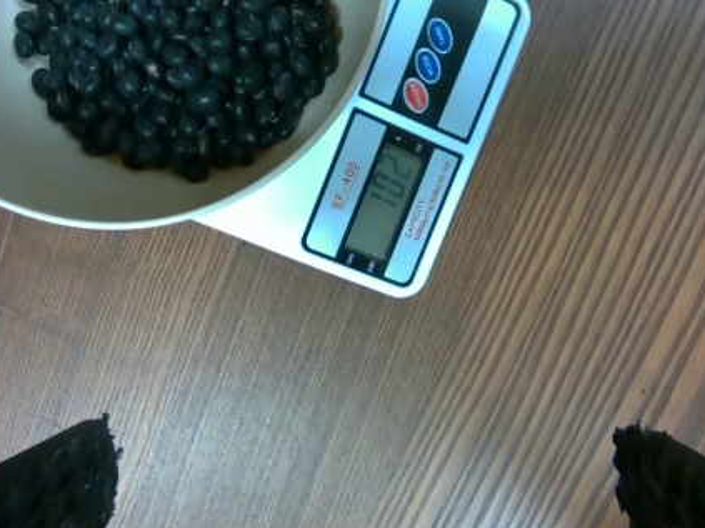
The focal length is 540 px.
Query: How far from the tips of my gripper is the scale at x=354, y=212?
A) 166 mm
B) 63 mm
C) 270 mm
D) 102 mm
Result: A)
